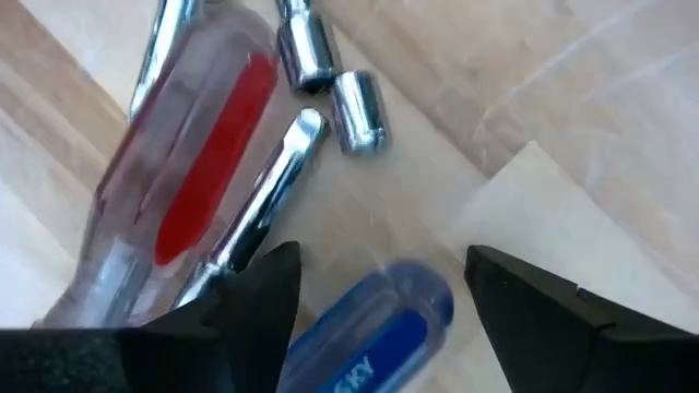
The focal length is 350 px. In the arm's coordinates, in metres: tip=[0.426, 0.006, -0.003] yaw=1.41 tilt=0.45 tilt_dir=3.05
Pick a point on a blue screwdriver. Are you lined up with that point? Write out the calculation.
Blue screwdriver: at (366, 329)
Going straight down, the gripper lands at: (388, 257)
Error right in the picture ≈ -0.007 m
Error up in the picture ≈ -0.019 m
Picture right, in the arm's axes = (cos(yaw), sin(yaw)) = (cos(1.41), sin(1.41)) = (0.160, 0.987)
Picture up, in the arm's axes = (-sin(yaw), cos(yaw)) = (-0.987, 0.160)
Move = error right × picture right + error up × picture up = -0.007 × (0.160, 0.987) + (-0.019) × (-0.987, 0.160) = (0.018, -0.010) m
New position = tip + move = (0.426, 0.006) + (0.018, -0.010) = (0.444, -0.004) m
Distance to move = √(0.018² + (-0.010)²) = 0.021 m
Lined up (within 0.02 m)? 0.021 ≥ 0.02, so no
